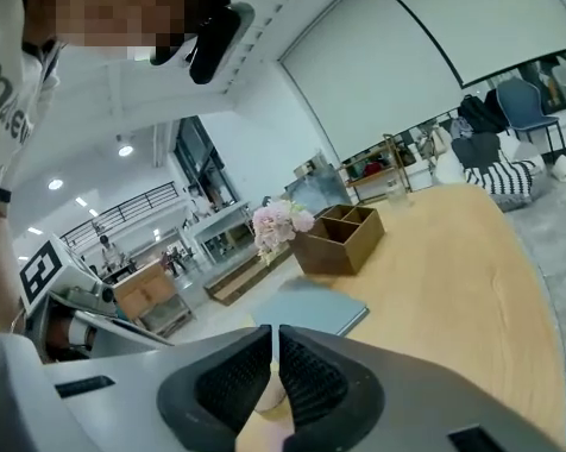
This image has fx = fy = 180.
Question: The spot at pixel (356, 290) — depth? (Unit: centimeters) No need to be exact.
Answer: 30 centimeters, roughly.

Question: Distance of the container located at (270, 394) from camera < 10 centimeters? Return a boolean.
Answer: false

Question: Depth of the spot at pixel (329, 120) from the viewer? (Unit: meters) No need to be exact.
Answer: About 2.28 meters from the camera.

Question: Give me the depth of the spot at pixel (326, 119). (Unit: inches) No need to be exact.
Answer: 90 inches.

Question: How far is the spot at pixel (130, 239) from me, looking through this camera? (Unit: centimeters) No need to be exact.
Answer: It's roughly 572 centimeters from the lens.

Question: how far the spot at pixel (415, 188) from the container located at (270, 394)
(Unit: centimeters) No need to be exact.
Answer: 229 centimeters or so.

